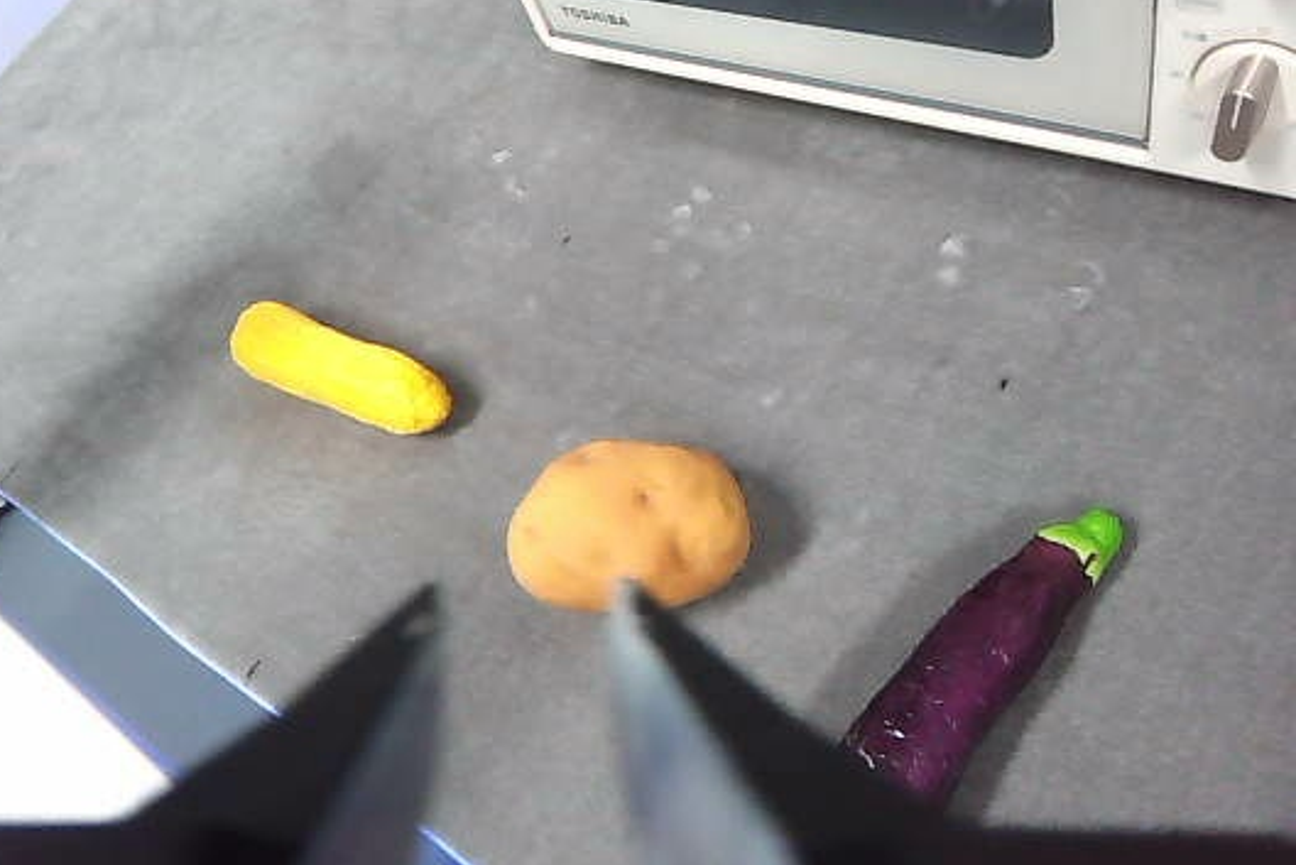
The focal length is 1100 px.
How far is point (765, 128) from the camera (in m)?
0.528
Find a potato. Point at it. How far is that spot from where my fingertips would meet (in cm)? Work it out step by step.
Where the fingertips would meet: pixel (530, 609), depth: about 13.4 cm
Potato: pixel (640, 510), depth: about 38.4 cm
Ahead = object depth - fingertip depth = 38.4 - 13.4 = 25.0 cm
Right of the fingertips: about 3.8 cm
Down from the fingertips: about 1.4 cm
Total distance = sqrt(ahead^2 + right^2 + down^2) = sqrt(25.0^2 + 3.8^2 + 1.4^2) = 25.3 cm
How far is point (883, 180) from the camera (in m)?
0.487
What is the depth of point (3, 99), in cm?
82.7
